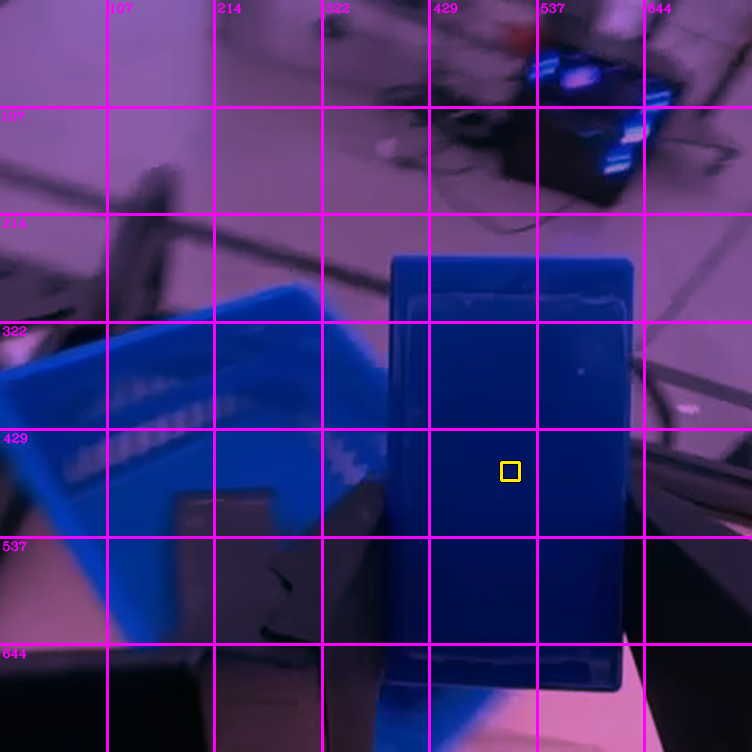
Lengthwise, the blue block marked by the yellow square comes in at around 6 cm.
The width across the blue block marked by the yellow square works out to 3 cm.
